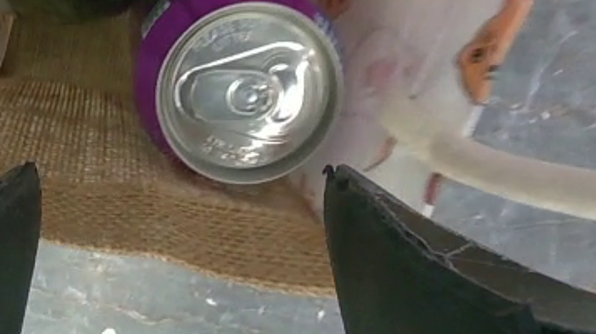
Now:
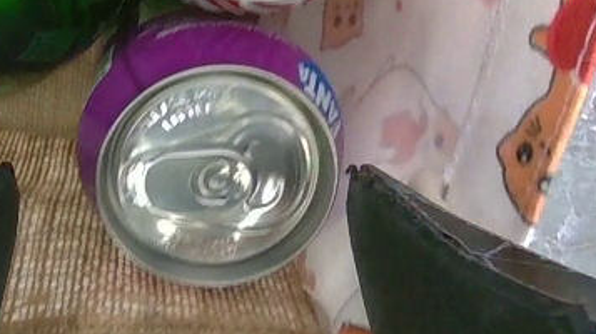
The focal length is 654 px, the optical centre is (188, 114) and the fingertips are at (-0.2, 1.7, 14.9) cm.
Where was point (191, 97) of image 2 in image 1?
[236, 26]
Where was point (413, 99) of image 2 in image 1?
[388, 49]
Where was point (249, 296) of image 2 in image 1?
[265, 195]
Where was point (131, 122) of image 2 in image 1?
[187, 43]
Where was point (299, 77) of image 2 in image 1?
[316, 21]
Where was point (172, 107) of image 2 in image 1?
[221, 33]
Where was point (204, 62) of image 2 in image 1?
out of view
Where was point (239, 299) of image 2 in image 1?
[258, 196]
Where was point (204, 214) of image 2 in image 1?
[236, 123]
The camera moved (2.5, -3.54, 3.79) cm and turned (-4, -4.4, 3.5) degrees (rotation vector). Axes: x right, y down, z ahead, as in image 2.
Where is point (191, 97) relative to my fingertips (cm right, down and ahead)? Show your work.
Match in image 1: (236, 26)
Lens distortion: small
With the camera's turn undone = (236, 26) rotated by (4, 4.4, -3.5) degrees = (281, -26)
Parallax in y = -26 − 97 = -123 px
Pixels from centre = -26 − 114 = -140 px
Depth = (focal length × move down − pixels from centre × move ahead) / parallax = (654 × (-3.54) − (-140) × 3.79) / (-123) = (-2315.16 − (-530.6)) / (-123) = -1784.56 / (-123) = 14.5 cm
Right of the camera = (x − centre x) × depth / focal length = (191 − 188) × 14.5 / 654 = 0.1 cm
Down from the camera = (y − centre y) × depth / focal length = (97 − 114) × 14.5 / 654 = -0.4 cm
Offset = (right, down, depth) − fingertips = (0.1, -0.4, 14.5) − (-0.2, 1.7, 14.9) = (0.3, -2.1, -0.4) cm
If I closed now, would that point be between the fingertips? maybe
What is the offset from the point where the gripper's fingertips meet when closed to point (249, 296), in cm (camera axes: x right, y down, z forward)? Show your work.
Match in image 1: (265, 195)
Lens distortion: small
With the camera's turn undone = (265, 195) rotated by (4, 4.4, -3.5) degrees = (319, 143)
Parallax in y = 143 − 296 = -153 px
Pixels from centre = 143 − 114 = 29 px
Depth = (focal length × move down − pixels from centre × move ahead) / parallax = (654 × (-3.54) − 29 × 3.79) / (-153) = (-2315.16 − 109.91) / (-153) = -2425.07 / (-153) = 15.9 cm
Right of the camera = (x − centre x) × depth / focal length = (249 − 188) × 15.9 / 654 = 1.5 cm
Down from the camera = (y − centre y) × depth / focal length = (296 − 114) × 15.9 / 654 = 4.4 cm
Offset = (right, down, depth) − fingertips = (1.5, 4.4, 15.9) − (-0.2, 1.7, 14.9) = (1.7, 2.7, 1.0) cm
If I closed now, would that point be between the fingertips? no
